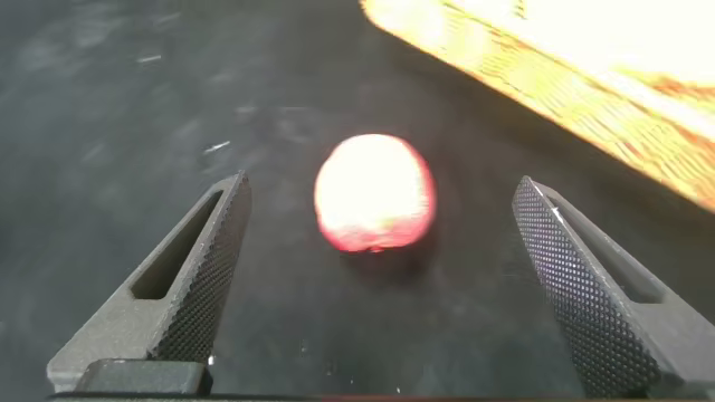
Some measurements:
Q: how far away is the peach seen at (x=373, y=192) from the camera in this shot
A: ~0.192 meters
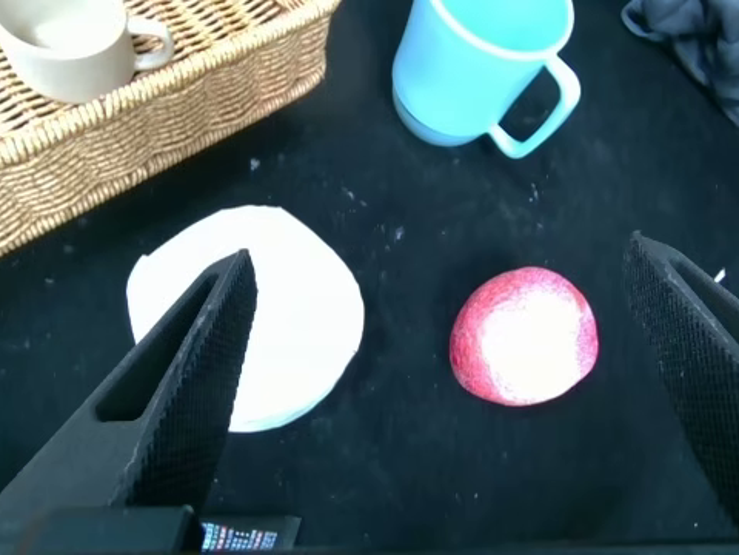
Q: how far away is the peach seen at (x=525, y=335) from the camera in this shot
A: ~0.225 meters
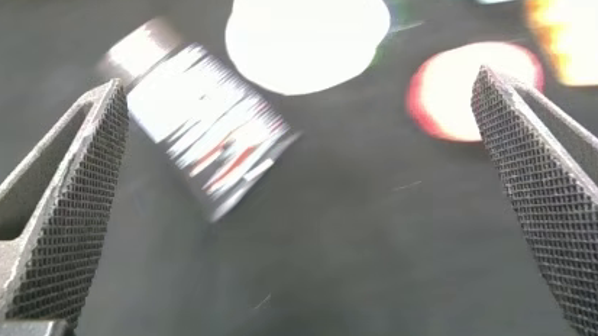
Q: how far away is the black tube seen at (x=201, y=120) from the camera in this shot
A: ~0.333 meters
